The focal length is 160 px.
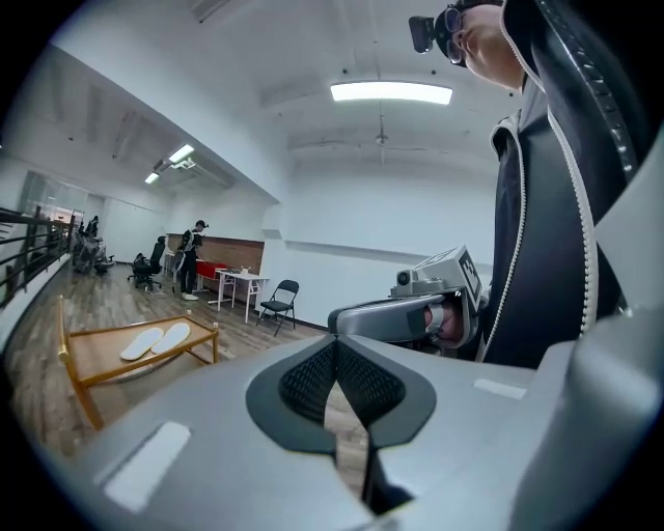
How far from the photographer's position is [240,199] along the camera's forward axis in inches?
128.65

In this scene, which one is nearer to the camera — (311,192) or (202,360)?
(202,360)

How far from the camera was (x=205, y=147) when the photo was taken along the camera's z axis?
1177mm

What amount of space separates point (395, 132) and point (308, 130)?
1.42 meters

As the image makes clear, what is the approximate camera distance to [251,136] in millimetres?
1683

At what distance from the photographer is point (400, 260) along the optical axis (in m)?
2.35

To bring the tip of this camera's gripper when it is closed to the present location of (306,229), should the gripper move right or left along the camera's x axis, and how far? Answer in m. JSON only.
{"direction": "left", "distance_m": 0.483}

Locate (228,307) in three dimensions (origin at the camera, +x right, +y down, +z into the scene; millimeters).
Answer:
(-2109, 960, 2721)

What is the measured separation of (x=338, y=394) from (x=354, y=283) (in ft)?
5.27

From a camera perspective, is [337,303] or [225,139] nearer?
[225,139]

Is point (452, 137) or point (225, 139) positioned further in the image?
point (452, 137)

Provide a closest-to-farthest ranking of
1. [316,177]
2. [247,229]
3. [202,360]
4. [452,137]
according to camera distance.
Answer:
[202,360] → [452,137] → [316,177] → [247,229]

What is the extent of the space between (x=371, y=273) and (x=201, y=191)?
529.9cm

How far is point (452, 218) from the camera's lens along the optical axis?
2.11m

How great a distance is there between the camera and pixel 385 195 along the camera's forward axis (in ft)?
7.86

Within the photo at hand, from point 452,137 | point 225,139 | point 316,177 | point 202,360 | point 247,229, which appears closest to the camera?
point 202,360

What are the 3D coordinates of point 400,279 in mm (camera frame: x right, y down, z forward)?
(90, 26, 198)

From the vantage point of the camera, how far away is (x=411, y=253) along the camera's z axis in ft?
7.35

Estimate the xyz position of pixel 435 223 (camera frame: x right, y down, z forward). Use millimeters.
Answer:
(1594, -573, 2180)

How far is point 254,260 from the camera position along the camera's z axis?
310.5 cm

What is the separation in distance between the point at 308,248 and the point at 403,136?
244.4 cm

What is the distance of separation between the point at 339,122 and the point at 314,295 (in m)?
2.85

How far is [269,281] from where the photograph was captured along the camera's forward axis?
2.76 m

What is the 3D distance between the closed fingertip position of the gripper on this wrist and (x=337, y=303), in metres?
2.53

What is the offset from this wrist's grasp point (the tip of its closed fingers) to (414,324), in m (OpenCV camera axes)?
(0.063, 0.004, 0.014)

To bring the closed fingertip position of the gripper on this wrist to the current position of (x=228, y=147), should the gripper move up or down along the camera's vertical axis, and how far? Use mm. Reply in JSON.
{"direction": "up", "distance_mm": 1402}

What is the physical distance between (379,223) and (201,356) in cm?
286.2
